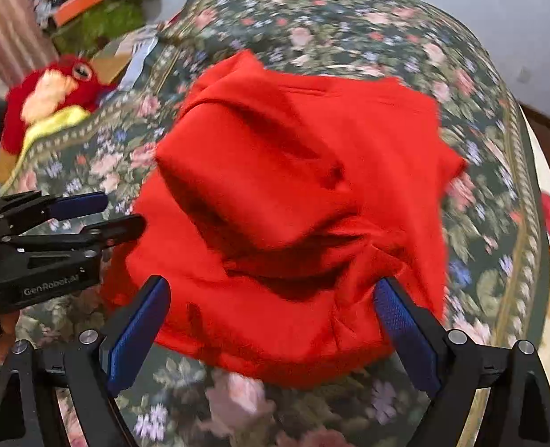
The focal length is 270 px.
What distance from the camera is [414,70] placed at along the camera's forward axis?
1.092ft

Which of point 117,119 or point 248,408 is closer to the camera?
point 248,408

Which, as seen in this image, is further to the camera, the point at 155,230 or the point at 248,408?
the point at 155,230

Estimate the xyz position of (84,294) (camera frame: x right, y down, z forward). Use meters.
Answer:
(-0.192, 0.076, 0.224)

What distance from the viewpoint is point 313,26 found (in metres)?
0.415

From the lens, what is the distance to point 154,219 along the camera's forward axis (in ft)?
0.599

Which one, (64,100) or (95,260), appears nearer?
(95,260)

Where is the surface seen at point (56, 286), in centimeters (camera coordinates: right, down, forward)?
(-11.0, 3.4, 10.3)

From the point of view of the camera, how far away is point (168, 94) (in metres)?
0.452

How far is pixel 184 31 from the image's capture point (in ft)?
1.345

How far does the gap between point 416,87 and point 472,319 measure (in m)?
0.327

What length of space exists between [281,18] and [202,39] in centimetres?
15.3

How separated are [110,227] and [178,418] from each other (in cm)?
13.0

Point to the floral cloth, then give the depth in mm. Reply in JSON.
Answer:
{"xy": [496, 223], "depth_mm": 216}

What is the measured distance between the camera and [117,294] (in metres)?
0.176

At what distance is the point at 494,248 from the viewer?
0.206m

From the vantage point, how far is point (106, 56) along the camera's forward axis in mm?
757

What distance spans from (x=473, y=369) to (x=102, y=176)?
41.4 cm
